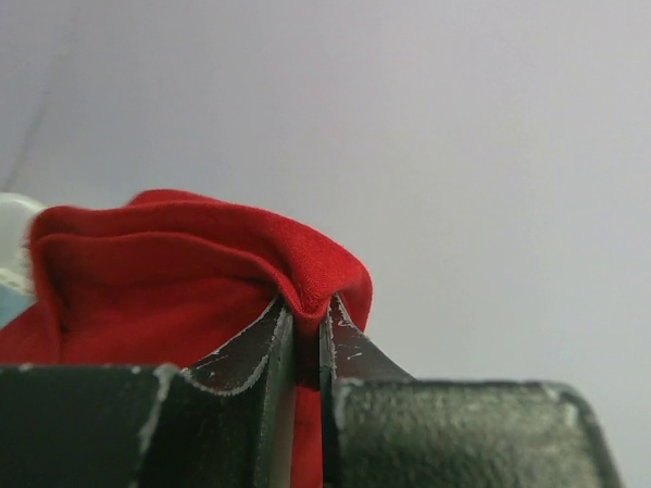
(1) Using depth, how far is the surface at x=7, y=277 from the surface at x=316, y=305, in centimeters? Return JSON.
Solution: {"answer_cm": 51.5}
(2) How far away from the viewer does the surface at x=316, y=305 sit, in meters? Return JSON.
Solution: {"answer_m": 0.121}
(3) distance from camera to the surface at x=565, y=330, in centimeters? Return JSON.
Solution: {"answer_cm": 45.6}
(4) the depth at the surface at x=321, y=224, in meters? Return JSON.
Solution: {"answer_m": 0.439}
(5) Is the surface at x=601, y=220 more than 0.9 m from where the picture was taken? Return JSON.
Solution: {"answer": false}
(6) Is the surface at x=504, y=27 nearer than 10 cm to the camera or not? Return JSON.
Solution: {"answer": false}
